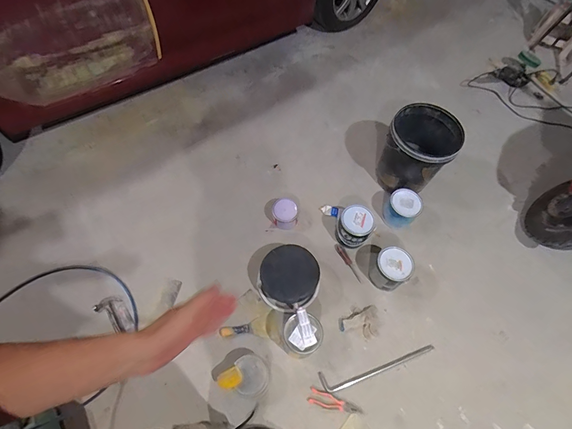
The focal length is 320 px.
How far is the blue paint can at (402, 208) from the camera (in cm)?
159.3
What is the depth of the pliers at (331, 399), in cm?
122.0
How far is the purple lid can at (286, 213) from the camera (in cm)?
156.6
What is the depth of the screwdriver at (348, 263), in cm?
153.6
